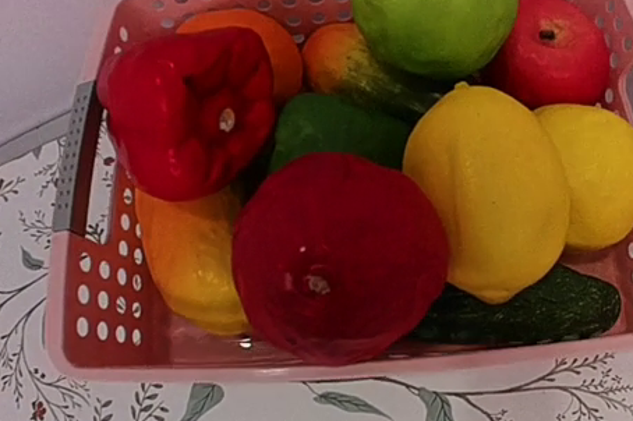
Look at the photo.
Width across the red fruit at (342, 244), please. around 6.3 centimeters
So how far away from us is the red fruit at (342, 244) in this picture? around 12.9 centimeters
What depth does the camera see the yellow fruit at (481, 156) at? around 15.3 centimeters
